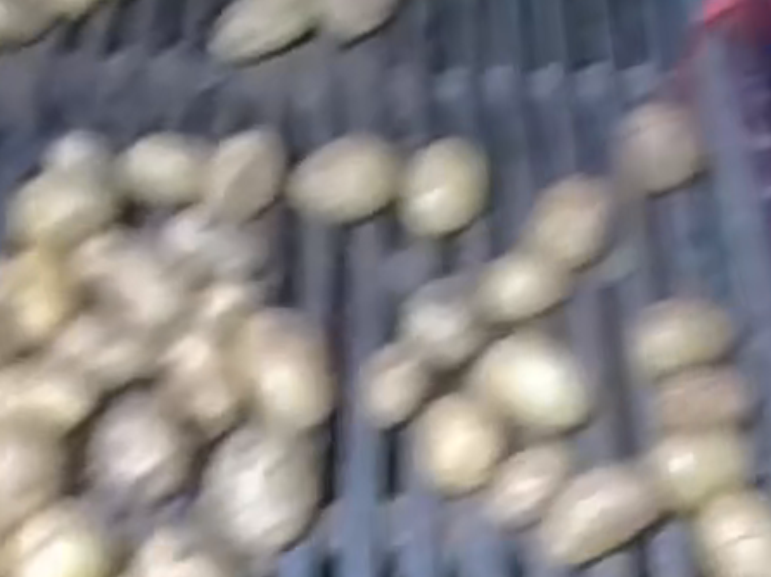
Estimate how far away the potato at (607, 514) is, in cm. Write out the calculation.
Opposite edges: (540, 551), (651, 482)
Actual size ≈ 6.2 cm
Size in pixels = √((651 - 540)² + (551 - 482)²) = 131 px
Focal length ≈ 1310 px
Depth = focal length × actual size / size in pixels = 1310 × 6.2 / 131 = 62.0 cm
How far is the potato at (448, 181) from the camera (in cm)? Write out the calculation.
Opposite edges: (443, 138), (443, 236)
Actual size ≈ 5.7 cm
Size in pixels = 236 - 138 = 98 px
Depth = focal length × actual size / size in pixels = 1310 × 5.7 / 98 = 76.2 cm
